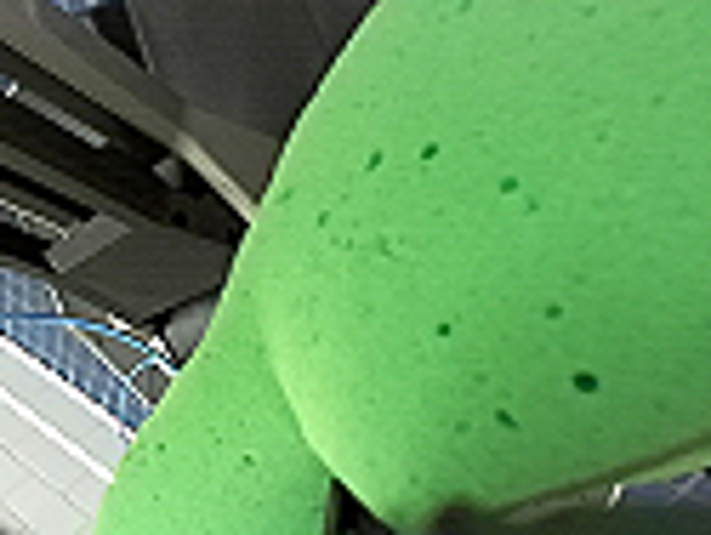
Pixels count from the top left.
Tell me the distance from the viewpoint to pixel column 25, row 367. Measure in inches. 40.9 inches
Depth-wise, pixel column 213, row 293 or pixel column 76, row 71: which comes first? Pixel column 76, row 71
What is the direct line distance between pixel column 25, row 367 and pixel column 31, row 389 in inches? 2.8 inches
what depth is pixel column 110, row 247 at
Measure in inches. 9.5 inches
